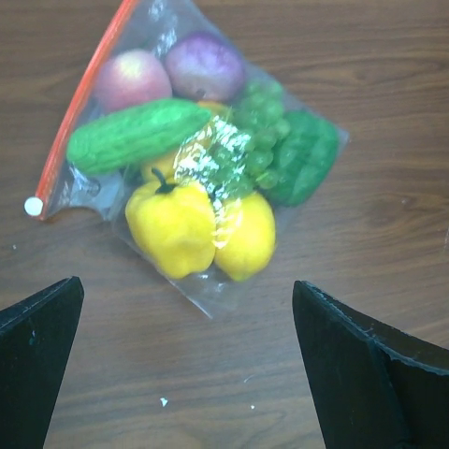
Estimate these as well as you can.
Toward which side of the frame must the green cucumber be moved to get to the yellow lemon? Say left or right.
right

Is the width of the green cucumber under 90 millimetres?
yes

Image question: is the yellow pepper up or down from the pink apple?
down

Going by the photo, to move the pink apple to where the yellow lemon is, would you go right or left?
right

Which side of the image would the yellow pepper move toward on its way to the yellow lemon, the left or the right?
right

Could you check if the pink apple is to the left or right of the purple onion in this image?
left

